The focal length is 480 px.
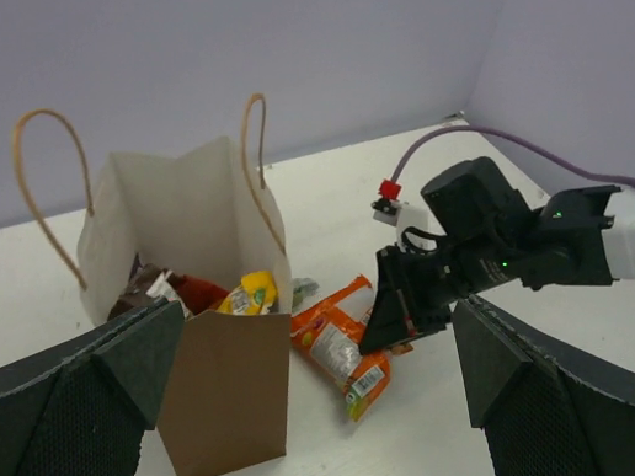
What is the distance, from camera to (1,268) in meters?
0.649

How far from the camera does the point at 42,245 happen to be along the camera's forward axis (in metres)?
0.681

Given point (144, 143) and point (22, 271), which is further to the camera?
point (144, 143)

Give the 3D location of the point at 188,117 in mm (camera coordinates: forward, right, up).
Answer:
(734, -193, 181)

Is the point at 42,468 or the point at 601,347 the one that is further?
the point at 601,347

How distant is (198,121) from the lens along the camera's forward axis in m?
0.748

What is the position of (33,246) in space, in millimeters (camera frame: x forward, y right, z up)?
(678, -393, -12)

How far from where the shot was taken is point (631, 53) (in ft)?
2.378

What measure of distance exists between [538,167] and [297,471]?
732 mm

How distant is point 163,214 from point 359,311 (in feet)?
0.870

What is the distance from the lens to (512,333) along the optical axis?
106 mm

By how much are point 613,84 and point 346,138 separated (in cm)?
46.3

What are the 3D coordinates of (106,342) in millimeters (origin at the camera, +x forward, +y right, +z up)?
(111, -48, -24)

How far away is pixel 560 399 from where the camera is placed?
82mm

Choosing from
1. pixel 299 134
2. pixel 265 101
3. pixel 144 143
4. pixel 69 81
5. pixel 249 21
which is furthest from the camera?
pixel 299 134

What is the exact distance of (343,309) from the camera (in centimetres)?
59.5

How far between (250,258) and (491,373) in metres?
0.412

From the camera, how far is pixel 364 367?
535mm

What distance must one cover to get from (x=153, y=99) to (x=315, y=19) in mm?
267

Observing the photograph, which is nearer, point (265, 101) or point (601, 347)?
point (601, 347)

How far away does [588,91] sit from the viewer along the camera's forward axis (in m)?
0.803

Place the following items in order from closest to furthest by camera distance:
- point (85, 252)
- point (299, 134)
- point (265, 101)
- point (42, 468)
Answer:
point (42, 468), point (85, 252), point (265, 101), point (299, 134)

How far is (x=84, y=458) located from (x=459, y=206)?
377 mm
